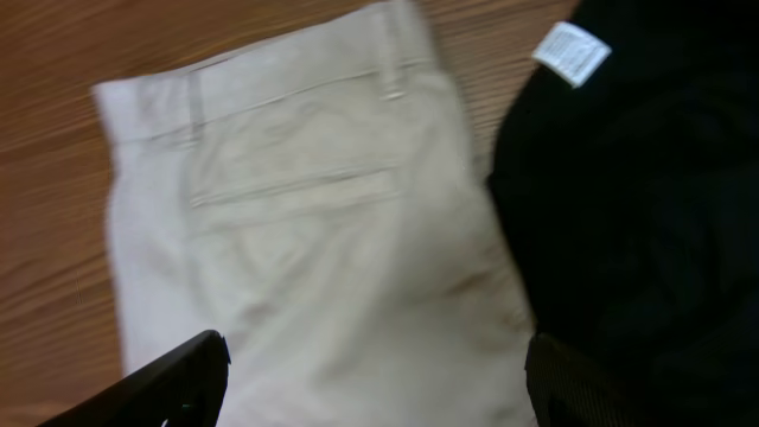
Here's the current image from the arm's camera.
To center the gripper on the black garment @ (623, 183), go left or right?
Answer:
right
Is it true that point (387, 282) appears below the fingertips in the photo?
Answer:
no
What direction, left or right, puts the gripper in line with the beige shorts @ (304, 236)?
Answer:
left
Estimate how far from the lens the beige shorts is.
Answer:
~26.9 cm
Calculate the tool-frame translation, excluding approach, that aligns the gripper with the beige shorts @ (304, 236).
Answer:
left by 5.1 cm, down by 5.6 cm
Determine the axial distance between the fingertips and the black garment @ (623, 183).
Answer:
~12.6 cm
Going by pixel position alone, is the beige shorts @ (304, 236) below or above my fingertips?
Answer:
above
